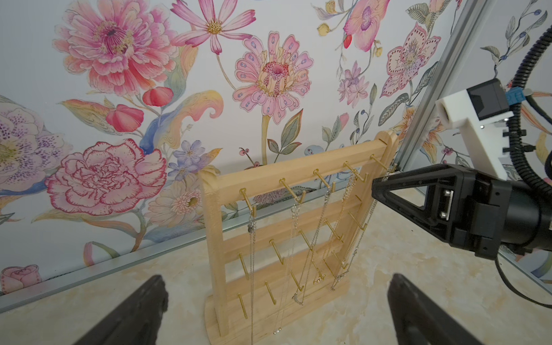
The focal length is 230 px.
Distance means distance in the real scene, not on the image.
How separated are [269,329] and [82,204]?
33.8cm

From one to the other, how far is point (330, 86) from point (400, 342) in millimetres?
423

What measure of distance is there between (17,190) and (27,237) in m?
0.09

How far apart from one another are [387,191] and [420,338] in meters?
0.19

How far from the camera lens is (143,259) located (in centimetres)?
43.6

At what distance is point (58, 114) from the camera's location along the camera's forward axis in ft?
0.92

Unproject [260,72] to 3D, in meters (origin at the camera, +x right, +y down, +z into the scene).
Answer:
(-0.025, -0.152, 0.360)

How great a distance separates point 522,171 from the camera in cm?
19.9

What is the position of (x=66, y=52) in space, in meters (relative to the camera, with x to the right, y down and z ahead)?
(-0.234, -0.126, 0.250)

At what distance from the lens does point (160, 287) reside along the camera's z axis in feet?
0.31

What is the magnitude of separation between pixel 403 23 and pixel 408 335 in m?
0.54

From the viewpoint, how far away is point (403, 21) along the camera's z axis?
0.44 meters

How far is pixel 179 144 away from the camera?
1.207 ft

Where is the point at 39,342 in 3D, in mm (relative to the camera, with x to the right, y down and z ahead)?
(-325, 218, 331)

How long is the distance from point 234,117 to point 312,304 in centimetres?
31.9

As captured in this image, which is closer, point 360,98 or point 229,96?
point 229,96

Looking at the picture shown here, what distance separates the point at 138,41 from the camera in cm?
27.1

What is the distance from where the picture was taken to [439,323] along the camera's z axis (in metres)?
0.07

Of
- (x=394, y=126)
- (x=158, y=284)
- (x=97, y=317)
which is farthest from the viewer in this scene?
(x=394, y=126)

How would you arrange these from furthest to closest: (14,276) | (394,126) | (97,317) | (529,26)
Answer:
1. (394,126)
2. (529,26)
3. (14,276)
4. (97,317)

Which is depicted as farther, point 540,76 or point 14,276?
point 540,76

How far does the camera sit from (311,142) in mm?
510

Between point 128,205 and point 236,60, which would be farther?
point 128,205
